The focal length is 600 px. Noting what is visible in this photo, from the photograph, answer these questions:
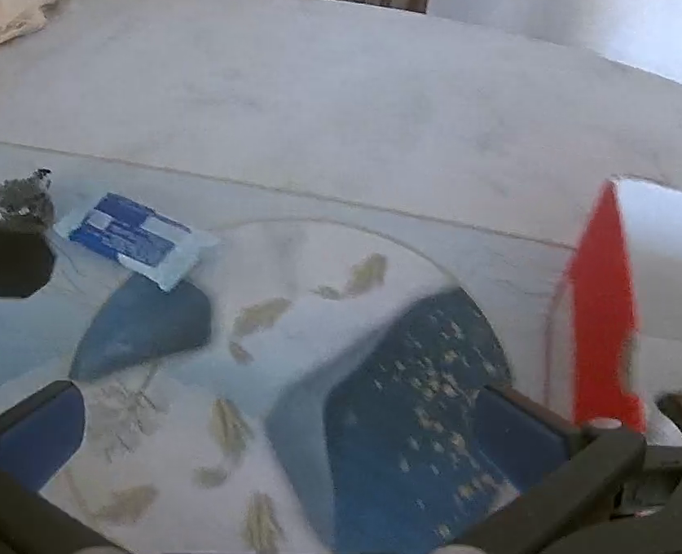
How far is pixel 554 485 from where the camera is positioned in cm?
7.4

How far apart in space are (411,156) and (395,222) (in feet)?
0.225

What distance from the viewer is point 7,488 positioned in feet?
0.210

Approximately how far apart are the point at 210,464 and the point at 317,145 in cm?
24.6

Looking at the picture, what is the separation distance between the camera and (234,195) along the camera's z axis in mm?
396

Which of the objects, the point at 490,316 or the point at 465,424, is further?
the point at 490,316

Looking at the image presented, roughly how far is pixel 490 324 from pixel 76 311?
239 mm

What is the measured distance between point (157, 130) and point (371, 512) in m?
0.317

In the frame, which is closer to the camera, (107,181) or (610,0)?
(107,181)

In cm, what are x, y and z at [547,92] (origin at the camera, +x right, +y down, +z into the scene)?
(18.6, -16.0, 49.9)

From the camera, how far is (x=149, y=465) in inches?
10.83

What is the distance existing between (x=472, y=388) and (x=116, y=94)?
0.365 meters

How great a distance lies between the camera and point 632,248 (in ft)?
0.950

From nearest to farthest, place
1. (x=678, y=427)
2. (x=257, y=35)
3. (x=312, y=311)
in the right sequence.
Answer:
(x=678, y=427) < (x=312, y=311) < (x=257, y=35)

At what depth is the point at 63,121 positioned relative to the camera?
1.455 ft

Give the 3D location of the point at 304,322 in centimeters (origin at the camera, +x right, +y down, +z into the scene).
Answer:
(-2.0, 2.5, 33.6)

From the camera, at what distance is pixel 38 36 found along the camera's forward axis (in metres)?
0.536

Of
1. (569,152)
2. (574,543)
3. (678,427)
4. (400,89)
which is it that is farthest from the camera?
(400,89)

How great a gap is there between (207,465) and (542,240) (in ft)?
0.824

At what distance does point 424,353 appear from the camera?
0.327 metres

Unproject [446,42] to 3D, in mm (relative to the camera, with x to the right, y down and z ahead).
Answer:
(104, -220, 542)

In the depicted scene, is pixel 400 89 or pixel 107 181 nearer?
pixel 107 181

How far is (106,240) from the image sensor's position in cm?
34.8
